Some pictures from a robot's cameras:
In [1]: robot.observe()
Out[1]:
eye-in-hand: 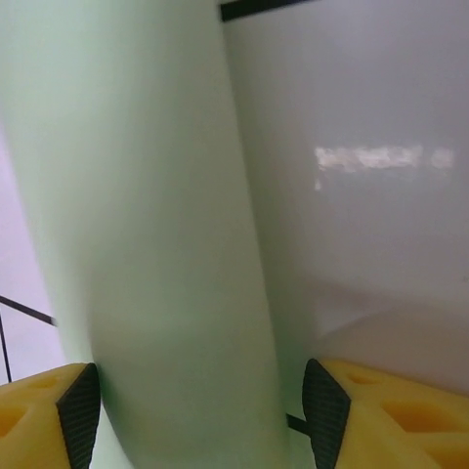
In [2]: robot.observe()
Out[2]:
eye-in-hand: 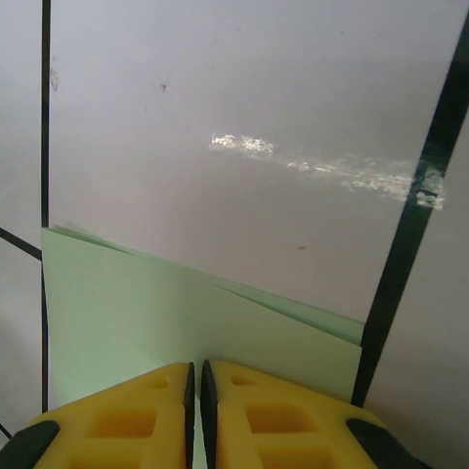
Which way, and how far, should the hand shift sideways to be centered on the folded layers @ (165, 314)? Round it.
left by 1 centimetre
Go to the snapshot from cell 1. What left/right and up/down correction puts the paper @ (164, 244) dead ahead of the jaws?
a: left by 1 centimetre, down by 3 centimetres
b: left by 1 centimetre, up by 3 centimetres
b: left by 1 centimetre, up by 3 centimetres
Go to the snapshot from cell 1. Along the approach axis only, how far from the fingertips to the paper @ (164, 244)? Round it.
1 centimetre
